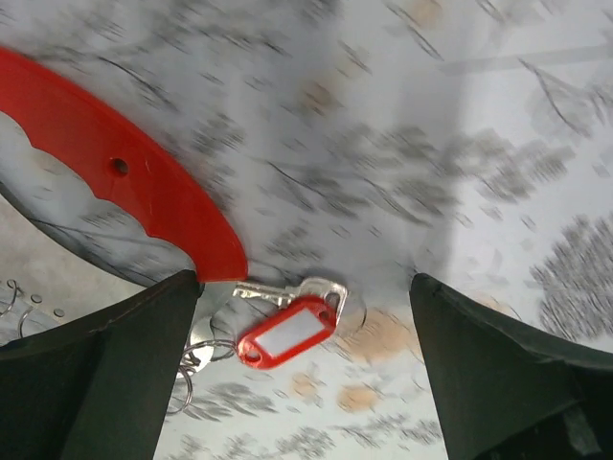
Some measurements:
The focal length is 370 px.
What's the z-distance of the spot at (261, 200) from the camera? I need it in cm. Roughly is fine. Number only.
14
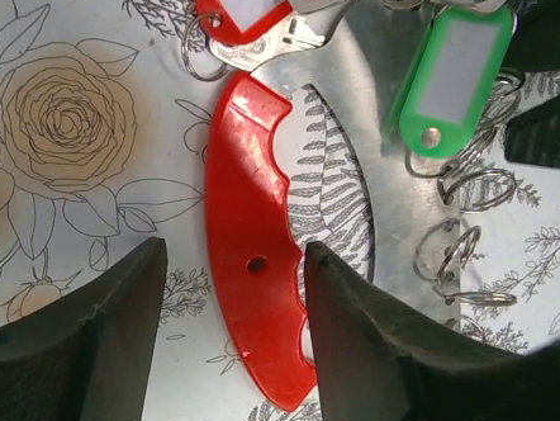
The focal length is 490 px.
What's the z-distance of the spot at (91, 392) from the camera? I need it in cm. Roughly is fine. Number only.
8
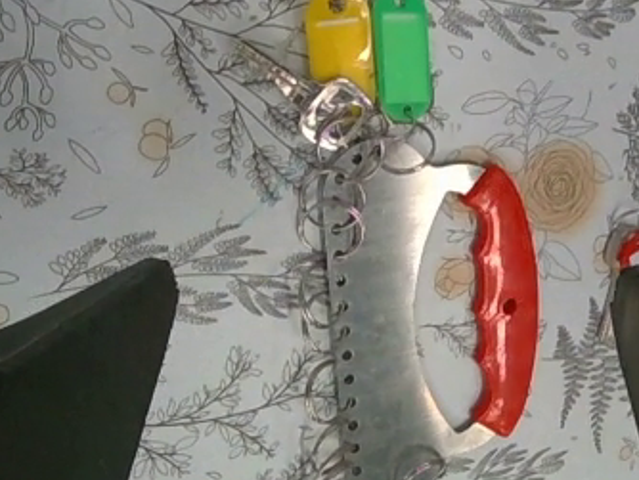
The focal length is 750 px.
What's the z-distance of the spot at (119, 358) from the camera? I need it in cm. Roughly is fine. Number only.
13
